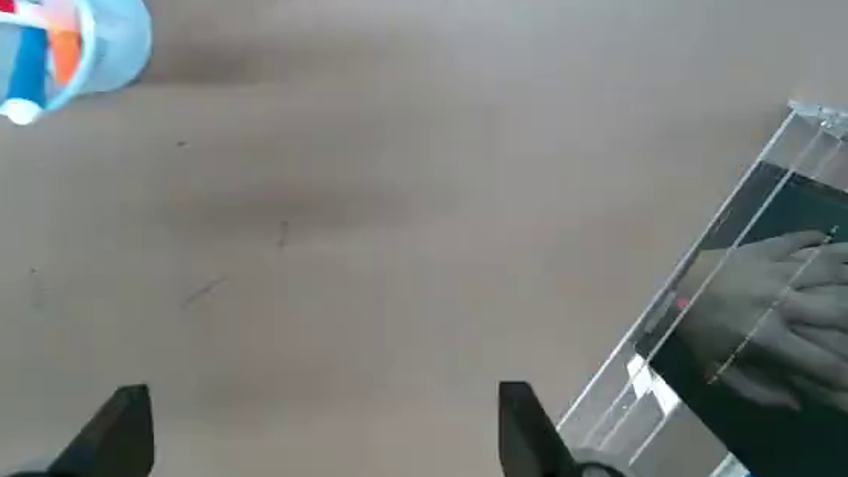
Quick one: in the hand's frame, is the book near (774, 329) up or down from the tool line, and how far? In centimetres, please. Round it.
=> down: 6
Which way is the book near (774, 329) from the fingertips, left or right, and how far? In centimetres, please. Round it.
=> right: 26
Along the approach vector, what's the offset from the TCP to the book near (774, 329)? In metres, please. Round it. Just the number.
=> 0.19
